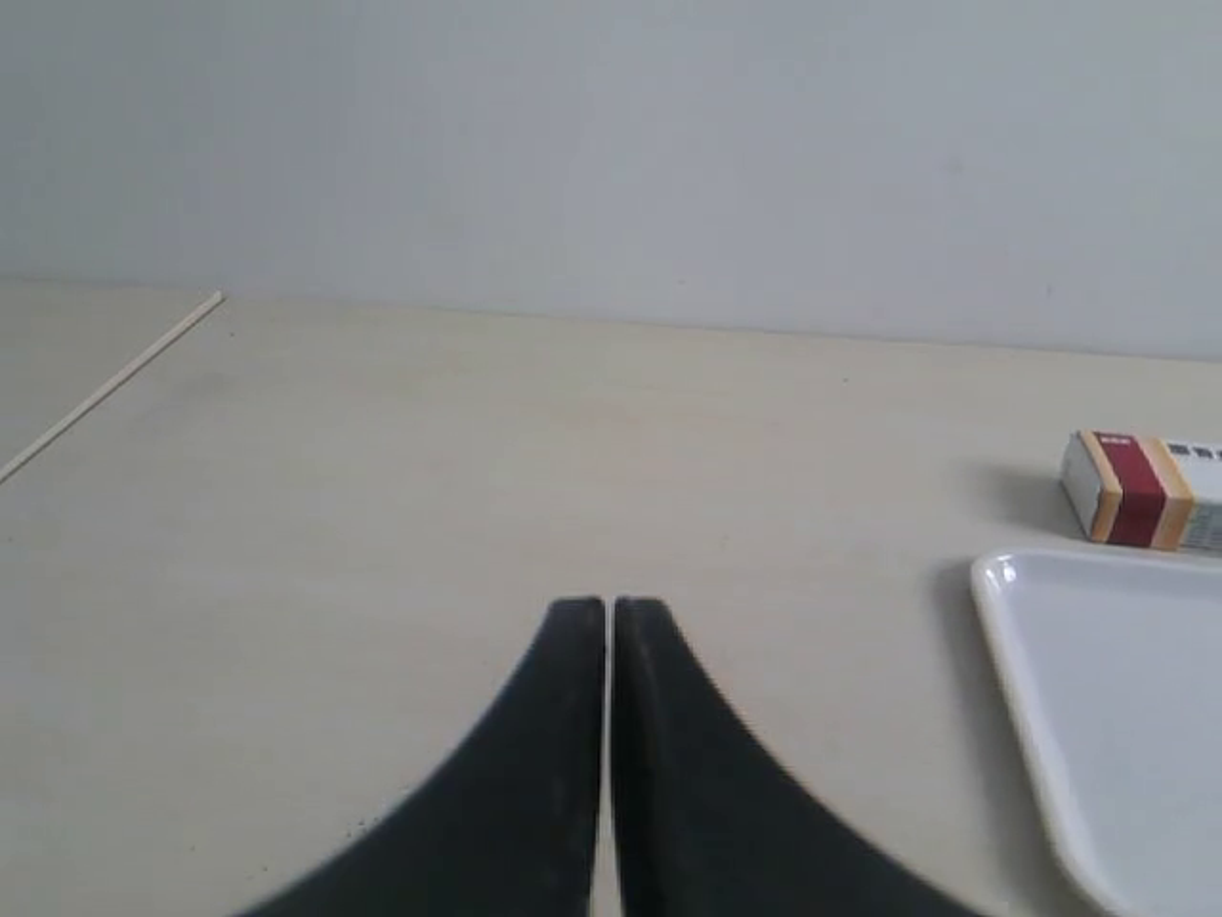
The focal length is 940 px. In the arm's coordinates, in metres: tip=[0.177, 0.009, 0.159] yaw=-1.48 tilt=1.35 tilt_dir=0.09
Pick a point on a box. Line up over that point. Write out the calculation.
Box: at (1142, 491)
Where the gripper would land: below the image
Gap right in the image ≈ 0.256 m
Gap up in the image ≈ 0.278 m
Image right, in the arm's axes = (cos(yaw), sin(yaw)) = (cos(-1.48), sin(-1.48)) = (0.091, -0.996)
Image up, in the arm's axes = (-sin(yaw), cos(yaw)) = (0.996, 0.091)
Move = gap right × image right + gap up × image up = 0.256 × (0.091, -0.996) + 0.278 × (0.996, 0.091) = (0.300, -0.230) m
New position = tip + move = (0.177, 0.009) + (0.300, -0.230) = (0.477, -0.221) m
Length of the move = √(0.300² + (-0.230)²) = 0.378 m
Lined up before the move (within 0.02 m)? 0.378 ≥ 0.02, so no
